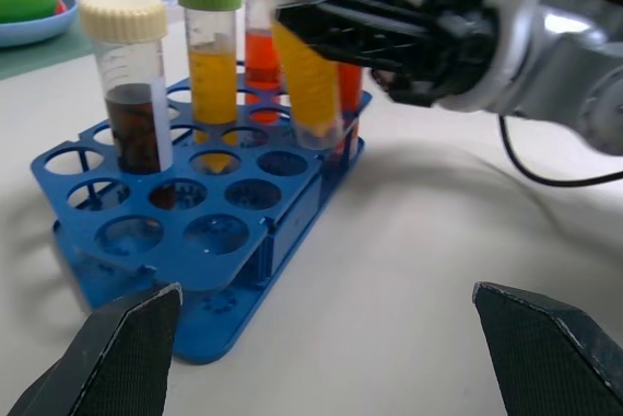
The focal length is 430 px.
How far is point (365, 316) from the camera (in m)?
0.222
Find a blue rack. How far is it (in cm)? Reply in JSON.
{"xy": [220, 234], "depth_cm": 19.7}
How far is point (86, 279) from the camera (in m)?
0.212
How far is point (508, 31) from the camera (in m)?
0.217
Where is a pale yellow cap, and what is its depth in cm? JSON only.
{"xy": [110, 19], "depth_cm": 17.2}
